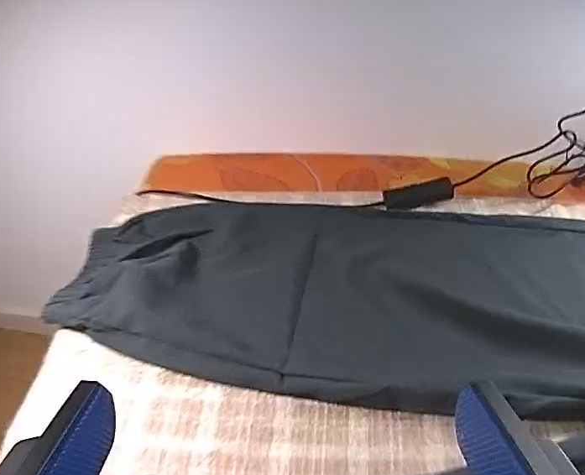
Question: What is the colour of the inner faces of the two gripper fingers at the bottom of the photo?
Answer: Blue

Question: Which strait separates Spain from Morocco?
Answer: The Strait of Gibraltar

Question: How much depth separates the spot at pixel 374,462 from the spot at pixel 552,159? Tell me briefly.
Answer: It's 0.252 m deeper.

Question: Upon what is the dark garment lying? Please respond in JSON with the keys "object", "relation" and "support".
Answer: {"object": "dark garment", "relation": "on", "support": "pale plaid fabric"}

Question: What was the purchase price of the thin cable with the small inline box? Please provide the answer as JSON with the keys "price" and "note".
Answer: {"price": null, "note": "The price cannot be determined from the photo."}

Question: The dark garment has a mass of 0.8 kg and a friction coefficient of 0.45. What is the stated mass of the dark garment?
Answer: The stated mass of the dark garment is 0.8 kg.

